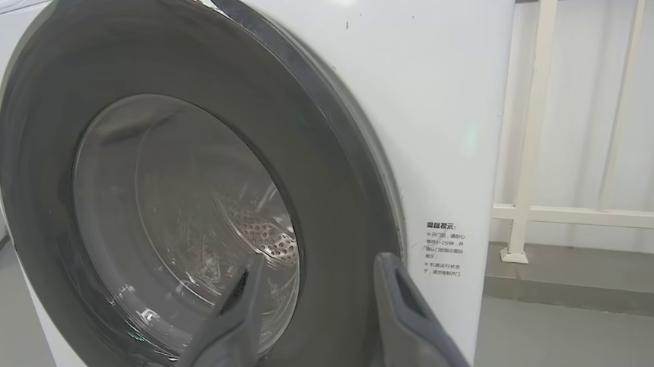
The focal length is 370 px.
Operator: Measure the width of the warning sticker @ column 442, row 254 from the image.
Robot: 0.031 metres.
